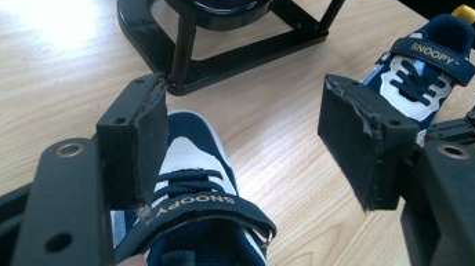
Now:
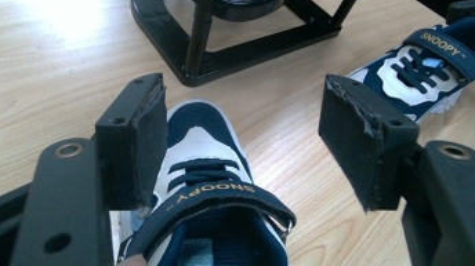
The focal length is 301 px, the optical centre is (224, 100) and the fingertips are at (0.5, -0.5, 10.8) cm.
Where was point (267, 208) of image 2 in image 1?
[247, 220]
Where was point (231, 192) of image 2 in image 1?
[210, 204]
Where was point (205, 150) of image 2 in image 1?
[189, 161]
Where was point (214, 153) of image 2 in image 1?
[198, 164]
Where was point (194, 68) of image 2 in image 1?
[180, 77]
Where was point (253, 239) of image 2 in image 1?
[234, 250]
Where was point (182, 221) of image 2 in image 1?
[161, 235]
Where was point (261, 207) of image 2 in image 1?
[241, 218]
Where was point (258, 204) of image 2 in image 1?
[238, 216]
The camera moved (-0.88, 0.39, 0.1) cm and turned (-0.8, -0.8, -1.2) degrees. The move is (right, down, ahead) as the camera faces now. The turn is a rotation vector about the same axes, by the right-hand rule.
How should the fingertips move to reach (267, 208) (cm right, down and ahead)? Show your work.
Same point in image 1: (247, 220)
Lens distortion: small
Corrected for the turn = (247, 220) rotated by (0.8, 0.8, 1.2) degrees = (249, 216)
Parallax in x = 249 − 267 = -18 px
Pixels from centre = 249 − 224 = 25 px
Depth = (focal length × move right − pixels from centre × move ahead) / parallax = (301 × (-0.88) − 25 × 0.1) / (-18) = (-264.88 − 2.5) / (-18) = -267.38 / (-18) = 14.9 cm
Right of the camera = (x − centre x) × depth / focal length = (267 − 224) × 14.9 / 301 = 2.1 cm
Down from the camera = (y − centre y) × depth / focal length = (208 − 100) × 14.9 / 301 = 5.3 cm
Offset = (right, down, depth) − fingertips = (2.1, 5.3, 14.9) − (0.5, -0.5, 10.8) = (1.6, 5.8, 4.1) cm
Would the fingertips close on that exact spot? no
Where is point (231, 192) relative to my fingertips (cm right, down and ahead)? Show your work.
Same point in image 1: (210, 204)
Lens distortion: small
Corrected for the turn = (210, 204) rotated by (0.8, 0.8, 1.2) degrees = (212, 199)
Parallax in x = 212 − 231 = -19 px
Pixels from centre = 212 − 224 = -12 px
Depth = (focal length × move right − pixels from centre × move ahead) / parallax = (301 × (-0.88) − (-12) × 0.1) / (-19) = (-264.88 − (-1.2)) / (-19) = -263.68 / (-19) = 13.9 cm
Right of the camera = (x − centre x) × depth / focal length = (231 − 224) × 13.9 / 301 = 0.3 cm
Down from the camera = (y − centre y) × depth / focal length = (192 − 100) × 13.9 / 301 = 4.2 cm
Offset = (right, down, depth) − fingertips = (0.3, 4.2, 13.9) − (0.5, -0.5, 10.8) = (-0.2, 4.7, 3.1) cm
Would the fingertips close on that exact spot? no
